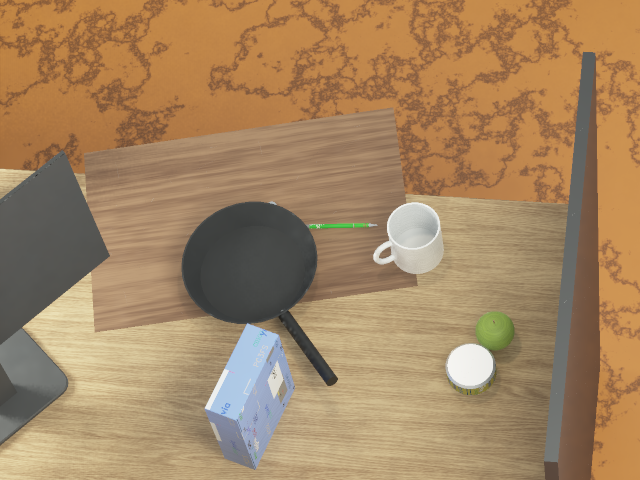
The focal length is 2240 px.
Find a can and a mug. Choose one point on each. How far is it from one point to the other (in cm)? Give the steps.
Can: at (470, 369), depth: about 378.1 cm
Mug: at (413, 239), depth: about 394.2 cm
Offset in the image plane: about 23.7 cm
Depth offset = 394.2 - 378.1 = 16.1 cm
Straight-line distance = sqrt(offset in the image plane^2 + depth offset^2) = sqrt(23.7^2 + 16.1^2) = 28.7 cm
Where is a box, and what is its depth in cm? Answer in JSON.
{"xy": [250, 396], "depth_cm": 361.8}
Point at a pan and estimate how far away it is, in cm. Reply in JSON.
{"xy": [254, 269], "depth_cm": 395.1}
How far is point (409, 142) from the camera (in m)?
4.856
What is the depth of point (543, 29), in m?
4.950
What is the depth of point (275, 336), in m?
3.651
